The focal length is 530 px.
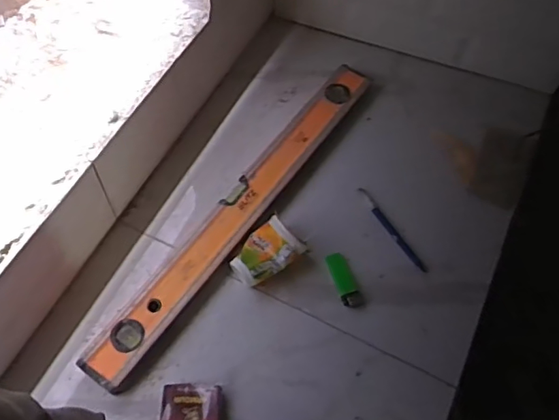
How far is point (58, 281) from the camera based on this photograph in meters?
0.657

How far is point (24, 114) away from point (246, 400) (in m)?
1.641

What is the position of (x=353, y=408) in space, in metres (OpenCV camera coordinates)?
(0.091, 0.243, 0.659)

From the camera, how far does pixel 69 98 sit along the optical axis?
6.304 ft

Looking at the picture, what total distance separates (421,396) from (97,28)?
1972 millimetres

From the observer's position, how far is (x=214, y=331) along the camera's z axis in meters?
0.671

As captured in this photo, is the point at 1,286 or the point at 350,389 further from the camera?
the point at 350,389

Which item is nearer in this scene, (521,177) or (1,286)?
(1,286)

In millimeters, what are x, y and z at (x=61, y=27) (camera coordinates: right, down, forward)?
(-886, -741, 2150)

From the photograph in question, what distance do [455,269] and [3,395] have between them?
584mm

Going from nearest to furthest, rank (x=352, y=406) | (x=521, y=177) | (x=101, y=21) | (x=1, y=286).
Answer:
(x=1, y=286), (x=352, y=406), (x=521, y=177), (x=101, y=21)

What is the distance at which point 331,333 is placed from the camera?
694mm

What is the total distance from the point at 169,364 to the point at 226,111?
403mm

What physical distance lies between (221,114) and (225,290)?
300 millimetres

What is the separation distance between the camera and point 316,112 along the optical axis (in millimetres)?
822

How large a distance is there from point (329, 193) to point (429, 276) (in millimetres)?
180

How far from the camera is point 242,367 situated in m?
0.661

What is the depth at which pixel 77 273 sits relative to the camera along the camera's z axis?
0.698 m

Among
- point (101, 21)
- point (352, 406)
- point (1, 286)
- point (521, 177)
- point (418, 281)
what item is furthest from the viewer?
point (101, 21)

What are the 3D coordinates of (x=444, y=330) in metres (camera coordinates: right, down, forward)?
(0.207, 0.151, 0.676)

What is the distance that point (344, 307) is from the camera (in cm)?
70.4

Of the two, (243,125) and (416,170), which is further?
(243,125)

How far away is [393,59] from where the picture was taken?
0.917 m
